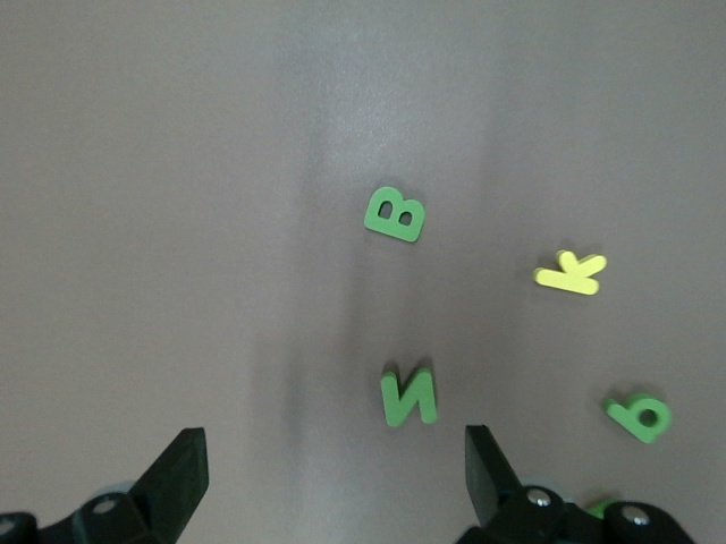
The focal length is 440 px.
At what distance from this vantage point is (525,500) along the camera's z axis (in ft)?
0.34

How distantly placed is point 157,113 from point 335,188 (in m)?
0.11

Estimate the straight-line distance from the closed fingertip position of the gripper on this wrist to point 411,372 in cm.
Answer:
10.1

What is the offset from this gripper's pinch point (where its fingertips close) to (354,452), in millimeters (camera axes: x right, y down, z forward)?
(4, 50, 103)

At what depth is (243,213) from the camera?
24.8 cm

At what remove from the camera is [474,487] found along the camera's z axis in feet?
0.44

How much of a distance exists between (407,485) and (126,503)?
0.20 m

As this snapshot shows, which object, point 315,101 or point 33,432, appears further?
point 33,432

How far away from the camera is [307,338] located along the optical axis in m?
0.26

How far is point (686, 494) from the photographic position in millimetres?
260

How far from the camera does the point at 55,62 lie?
0.24 metres

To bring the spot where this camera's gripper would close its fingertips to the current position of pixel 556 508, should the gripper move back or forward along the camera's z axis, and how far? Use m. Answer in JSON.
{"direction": "back", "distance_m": 0.064}

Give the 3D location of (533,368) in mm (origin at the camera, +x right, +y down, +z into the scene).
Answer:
(97, 55, 253)

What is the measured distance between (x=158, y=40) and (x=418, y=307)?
0.669 ft

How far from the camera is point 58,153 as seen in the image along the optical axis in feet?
0.81

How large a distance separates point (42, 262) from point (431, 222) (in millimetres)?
230

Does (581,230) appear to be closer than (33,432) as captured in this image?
Yes

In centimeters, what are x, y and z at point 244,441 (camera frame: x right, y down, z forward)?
(-7.5, 10.4, 27.0)

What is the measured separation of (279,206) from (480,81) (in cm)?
12.7

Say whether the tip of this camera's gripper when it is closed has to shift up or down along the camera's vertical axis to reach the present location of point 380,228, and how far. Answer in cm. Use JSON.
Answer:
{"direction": "up", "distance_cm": 8.4}

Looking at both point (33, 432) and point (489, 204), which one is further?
point (33, 432)

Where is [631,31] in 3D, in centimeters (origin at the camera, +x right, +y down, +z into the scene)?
(13.6, -12.4, 22.2)

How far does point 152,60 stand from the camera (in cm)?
23.7

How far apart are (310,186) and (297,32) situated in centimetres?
8.1

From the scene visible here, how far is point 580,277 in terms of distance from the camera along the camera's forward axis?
237mm
